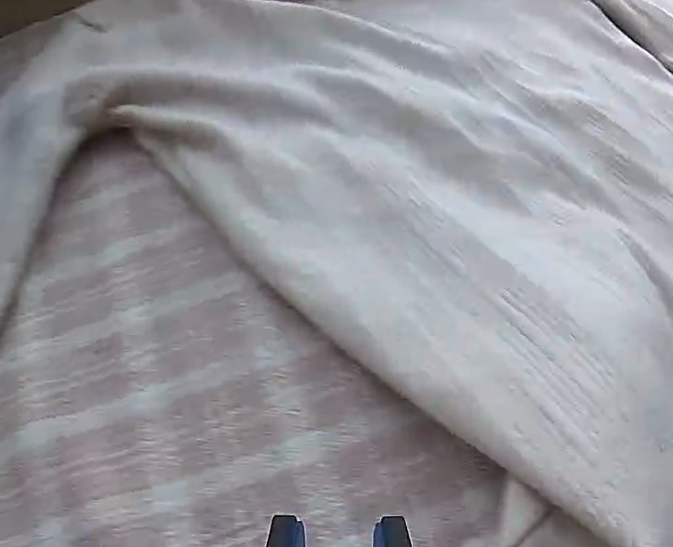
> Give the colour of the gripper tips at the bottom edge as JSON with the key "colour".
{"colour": "dark blue"}
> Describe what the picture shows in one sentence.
A rumpled cream garment lies on a pink and white checked fabric, with two dark gripper tips visible at the bottom edge.
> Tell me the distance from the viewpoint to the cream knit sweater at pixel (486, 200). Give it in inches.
10.7 in.
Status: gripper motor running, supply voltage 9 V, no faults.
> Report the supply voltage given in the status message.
The supply voltage is 9 V.
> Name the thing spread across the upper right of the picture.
It is a pale, cream-coloured knit garment that looks like a sweater.
